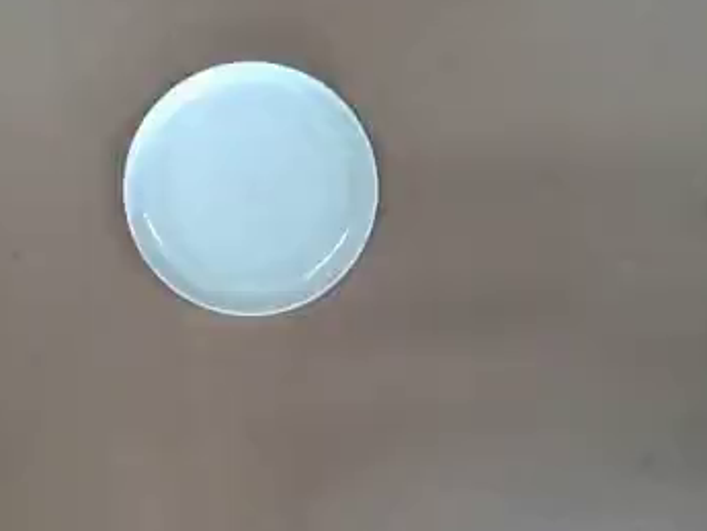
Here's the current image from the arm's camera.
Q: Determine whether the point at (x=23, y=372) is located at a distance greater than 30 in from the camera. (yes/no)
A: No
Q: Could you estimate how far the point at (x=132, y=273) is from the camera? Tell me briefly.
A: The camera is 23.5 in from the point at (x=132, y=273).
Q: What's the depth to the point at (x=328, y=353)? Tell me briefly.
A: 24.9 in or so.
